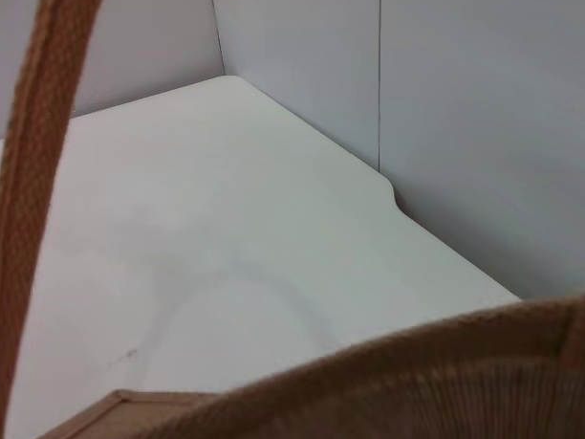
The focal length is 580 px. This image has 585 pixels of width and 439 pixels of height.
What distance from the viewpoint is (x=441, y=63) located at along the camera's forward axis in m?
0.470

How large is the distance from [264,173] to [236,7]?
27.9 centimetres

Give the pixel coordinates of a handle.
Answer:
(27,200)

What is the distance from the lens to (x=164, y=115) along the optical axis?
0.795m

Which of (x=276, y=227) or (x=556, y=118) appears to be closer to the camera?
(x=556, y=118)

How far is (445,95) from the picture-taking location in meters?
0.478

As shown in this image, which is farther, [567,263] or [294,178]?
[294,178]

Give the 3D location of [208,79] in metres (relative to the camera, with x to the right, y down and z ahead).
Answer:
(-0.131, -0.219, 0.909)

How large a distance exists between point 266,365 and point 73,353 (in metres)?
0.151

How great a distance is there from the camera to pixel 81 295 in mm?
500

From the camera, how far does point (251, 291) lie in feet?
1.584

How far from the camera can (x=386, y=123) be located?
1.884 ft

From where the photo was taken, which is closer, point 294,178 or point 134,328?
point 134,328

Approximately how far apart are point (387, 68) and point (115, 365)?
0.347 m

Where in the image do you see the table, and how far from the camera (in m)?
(233, 229), 0.559 m

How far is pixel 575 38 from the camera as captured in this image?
0.354m

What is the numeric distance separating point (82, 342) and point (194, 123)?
382mm

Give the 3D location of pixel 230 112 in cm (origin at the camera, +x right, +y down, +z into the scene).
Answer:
(-8.3, -14.4, 78.1)

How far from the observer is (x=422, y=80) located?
499mm
